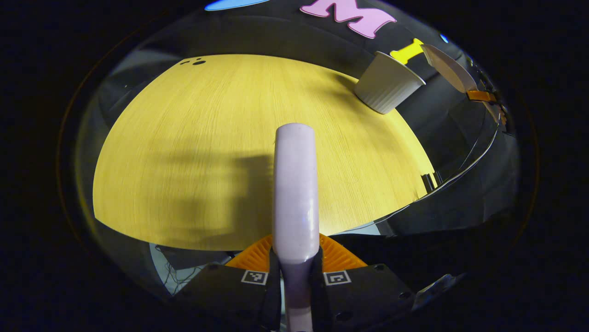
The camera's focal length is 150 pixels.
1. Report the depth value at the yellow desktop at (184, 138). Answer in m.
0.179
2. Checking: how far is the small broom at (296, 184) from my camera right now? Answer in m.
0.111
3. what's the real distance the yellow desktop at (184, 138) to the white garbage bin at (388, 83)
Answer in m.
0.537
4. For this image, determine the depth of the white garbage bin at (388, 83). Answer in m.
0.309
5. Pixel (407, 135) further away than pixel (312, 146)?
Yes
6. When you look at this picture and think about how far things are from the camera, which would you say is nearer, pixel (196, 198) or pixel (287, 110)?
pixel (196, 198)
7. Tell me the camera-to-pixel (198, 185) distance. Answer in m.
0.159
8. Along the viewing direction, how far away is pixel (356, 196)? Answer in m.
0.228
